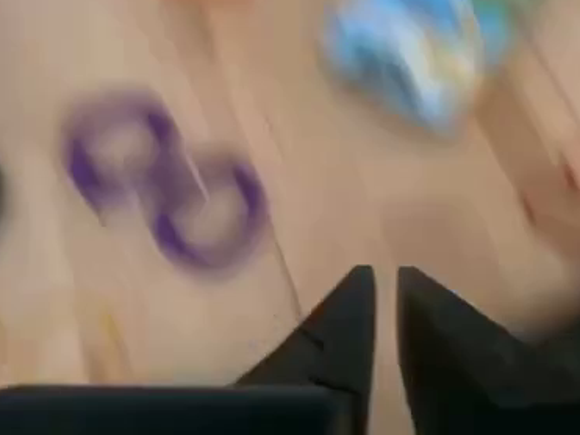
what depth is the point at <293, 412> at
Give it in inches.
Looks like 1.4 in.
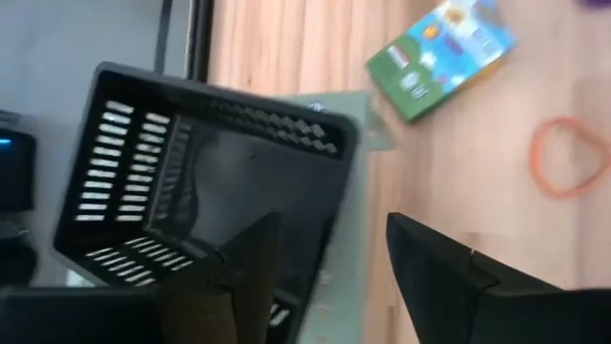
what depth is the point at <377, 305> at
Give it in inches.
Looks like 12.0 in.
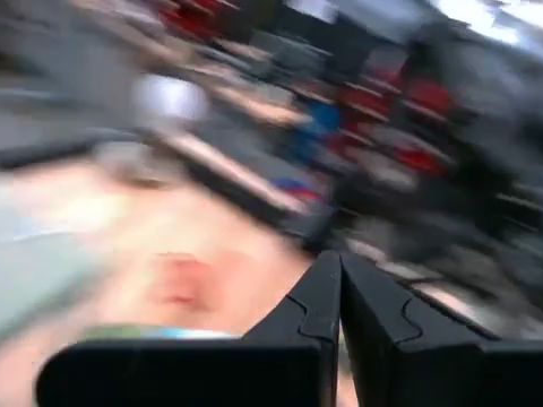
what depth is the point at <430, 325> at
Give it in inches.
Looks like 2.4 in.
